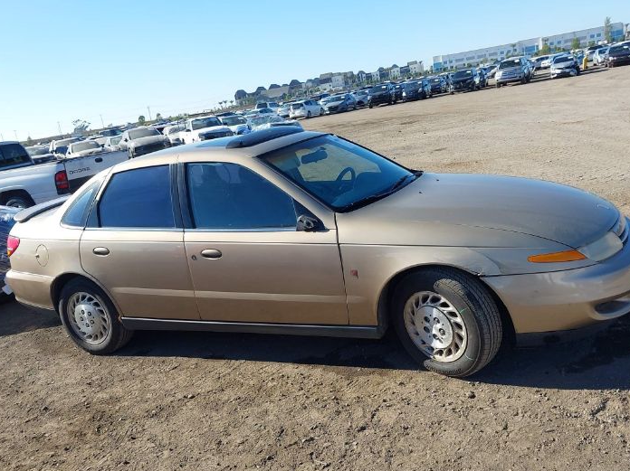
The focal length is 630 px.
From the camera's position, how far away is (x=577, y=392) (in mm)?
3727

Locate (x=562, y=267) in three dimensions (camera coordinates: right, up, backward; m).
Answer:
(1.46, -0.19, -3.71)

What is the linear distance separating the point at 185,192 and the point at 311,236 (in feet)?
3.97

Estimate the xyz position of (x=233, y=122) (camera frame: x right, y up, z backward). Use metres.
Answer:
(-4.58, 6.40, -35.77)

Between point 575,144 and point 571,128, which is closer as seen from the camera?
point 575,144

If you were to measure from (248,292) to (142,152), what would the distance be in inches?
677

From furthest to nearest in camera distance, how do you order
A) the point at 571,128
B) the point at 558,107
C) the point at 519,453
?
the point at 558,107
the point at 571,128
the point at 519,453

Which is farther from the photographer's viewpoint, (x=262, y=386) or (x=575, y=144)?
(x=575, y=144)

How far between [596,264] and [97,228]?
12.5 ft

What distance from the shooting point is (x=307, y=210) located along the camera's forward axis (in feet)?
14.3

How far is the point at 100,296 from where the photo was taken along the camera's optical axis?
210 inches

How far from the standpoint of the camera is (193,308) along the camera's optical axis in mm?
4866

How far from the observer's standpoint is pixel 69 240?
5341mm

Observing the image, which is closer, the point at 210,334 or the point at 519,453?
the point at 519,453

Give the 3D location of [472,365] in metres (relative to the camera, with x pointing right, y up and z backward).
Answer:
(0.99, -0.82, -3.96)

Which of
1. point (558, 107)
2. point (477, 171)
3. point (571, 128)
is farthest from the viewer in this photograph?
point (558, 107)

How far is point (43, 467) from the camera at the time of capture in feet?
12.8

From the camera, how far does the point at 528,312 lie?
12.3 feet

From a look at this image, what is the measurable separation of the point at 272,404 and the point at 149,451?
83 cm

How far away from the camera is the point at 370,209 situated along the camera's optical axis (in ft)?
14.3

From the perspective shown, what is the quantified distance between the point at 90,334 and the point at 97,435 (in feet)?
4.90

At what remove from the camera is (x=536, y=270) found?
372cm

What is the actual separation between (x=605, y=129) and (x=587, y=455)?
13234 millimetres
